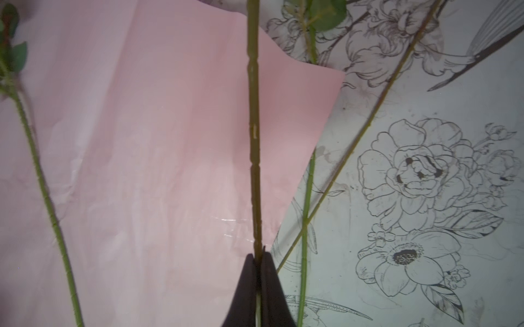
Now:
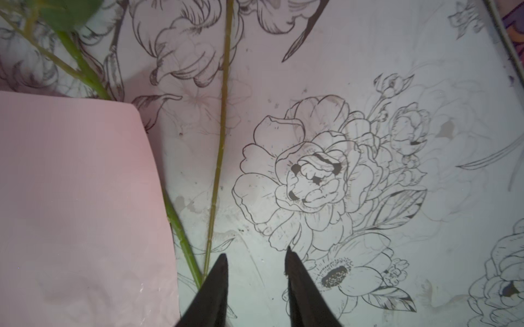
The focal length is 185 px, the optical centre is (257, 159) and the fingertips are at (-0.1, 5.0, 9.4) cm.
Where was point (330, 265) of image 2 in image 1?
[405, 245]
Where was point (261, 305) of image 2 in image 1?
[338, 253]
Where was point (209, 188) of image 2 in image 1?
[344, 149]
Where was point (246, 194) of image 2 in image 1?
[367, 163]
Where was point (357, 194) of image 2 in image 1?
[447, 198]
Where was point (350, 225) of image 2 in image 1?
[432, 219]
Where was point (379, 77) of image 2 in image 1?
[490, 124]
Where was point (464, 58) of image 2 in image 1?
out of view
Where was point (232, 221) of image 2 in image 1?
[348, 178]
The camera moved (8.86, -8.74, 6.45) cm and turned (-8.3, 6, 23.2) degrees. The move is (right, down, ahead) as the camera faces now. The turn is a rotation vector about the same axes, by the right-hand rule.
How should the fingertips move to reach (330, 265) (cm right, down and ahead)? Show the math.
In image 1: (405, 245)
Lens distortion: small
Corrected for the turn = (405, 245) rotated by (8.3, -6, -23.2) degrees = (386, 156)
Parallax in y = 156 - 265 = -109 px
Pixels from centre = 156 - 159 = -3 px
Depth = (focal length * move down - pixels from centre * move ahead) / parallax = (185 * (-8.74) - (-3) * 6.45) / (-109) = (-1616.9 - (-19.35)) / (-109) = -1597.55 / (-109) = 14.7 cm
Right of the camera ~ 5.8 cm
Down from the camera ~ 7.9 cm
Offset = (right, down, depth) - fingertips = (5.8, 7.9, 14.7) - (-0.1, 5.0, 9.4) = (5.9, 2.9, 5.3) cm
Is that point where the fingertips would close? no
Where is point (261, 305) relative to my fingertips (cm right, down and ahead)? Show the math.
In image 1: (338, 253)
Lens distortion: small
Corrected for the turn = (338, 253) rotated by (8.3, -6, -23.2) degrees = (335, 187)
Parallax in y = 187 - 305 = -118 px
Pixels from centre = 187 - 159 = 28 px
Depth = (focal length * move down - pixels from centre * move ahead) / parallax = (185 * (-8.74) - 28 * 6.45) / (-118) = (-1616.9 - 180.6) / (-118) = -1797.5 / (-118) = 15.2 cm
Right of the camera ~ 0.3 cm
Down from the camera ~ 11.3 cm
Offset = (right, down, depth) - fingertips = (0.3, 11.3, 15.2) - (-0.1, 5.0, 9.4) = (0.4, 6.3, 5.8) cm
Is that point where the fingertips would close? no
